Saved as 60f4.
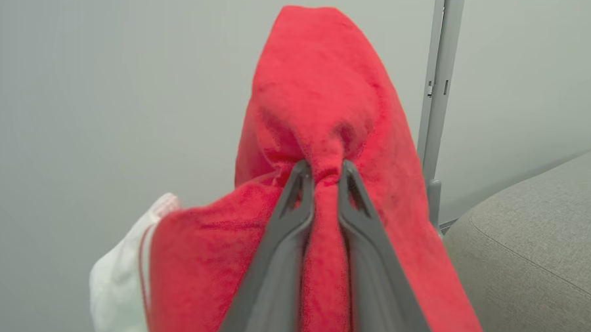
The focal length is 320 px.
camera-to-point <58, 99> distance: 41.8 cm
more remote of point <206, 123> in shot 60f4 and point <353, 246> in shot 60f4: point <206, 123> in shot 60f4
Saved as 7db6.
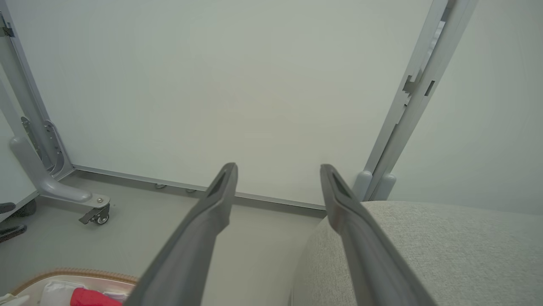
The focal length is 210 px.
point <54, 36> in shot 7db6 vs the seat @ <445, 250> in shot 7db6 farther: point <54, 36> in shot 7db6
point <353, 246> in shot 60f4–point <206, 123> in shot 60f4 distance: 47.3 cm
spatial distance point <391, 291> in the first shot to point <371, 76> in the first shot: 7.8 cm
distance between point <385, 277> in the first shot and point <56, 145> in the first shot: 50.6 cm
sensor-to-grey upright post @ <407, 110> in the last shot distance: 49.3 cm
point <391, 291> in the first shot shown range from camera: 6.4 cm
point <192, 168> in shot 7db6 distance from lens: 63.8 cm
